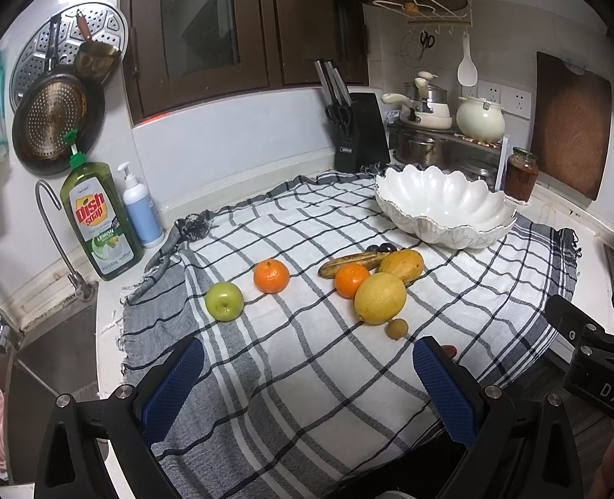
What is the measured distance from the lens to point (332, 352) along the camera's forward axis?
257mm

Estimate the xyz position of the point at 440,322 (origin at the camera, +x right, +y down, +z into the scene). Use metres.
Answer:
(0.162, 0.086, 0.270)

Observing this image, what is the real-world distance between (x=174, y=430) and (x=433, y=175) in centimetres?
64.9

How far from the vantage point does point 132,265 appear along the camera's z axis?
0.422 metres

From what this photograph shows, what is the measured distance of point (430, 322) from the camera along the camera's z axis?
0.890ft

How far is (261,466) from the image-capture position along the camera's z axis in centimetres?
15.8

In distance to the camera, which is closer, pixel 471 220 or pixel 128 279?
pixel 128 279

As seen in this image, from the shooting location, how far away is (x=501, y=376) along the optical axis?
0.232 meters

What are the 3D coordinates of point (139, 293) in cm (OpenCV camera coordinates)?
(-27.0, 6.6, 34.3)

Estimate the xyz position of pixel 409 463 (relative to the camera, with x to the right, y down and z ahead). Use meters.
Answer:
(0.092, 0.187, 0.151)

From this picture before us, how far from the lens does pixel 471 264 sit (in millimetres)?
346

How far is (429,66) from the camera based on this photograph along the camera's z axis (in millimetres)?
638

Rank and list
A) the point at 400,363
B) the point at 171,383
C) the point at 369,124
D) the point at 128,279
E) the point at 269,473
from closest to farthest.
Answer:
the point at 171,383, the point at 269,473, the point at 400,363, the point at 128,279, the point at 369,124

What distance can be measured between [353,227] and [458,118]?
535 mm

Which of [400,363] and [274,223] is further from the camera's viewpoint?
[274,223]

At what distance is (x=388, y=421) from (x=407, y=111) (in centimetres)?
80.3

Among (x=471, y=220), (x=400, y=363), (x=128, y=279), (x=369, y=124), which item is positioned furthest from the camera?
(x=369, y=124)

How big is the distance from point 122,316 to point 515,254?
26.98 inches

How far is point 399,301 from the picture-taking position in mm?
259

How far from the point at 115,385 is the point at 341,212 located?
19.17 inches

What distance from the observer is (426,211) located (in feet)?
1.616

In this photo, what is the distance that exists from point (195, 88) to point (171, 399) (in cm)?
65.4

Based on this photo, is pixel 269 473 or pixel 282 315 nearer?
pixel 269 473
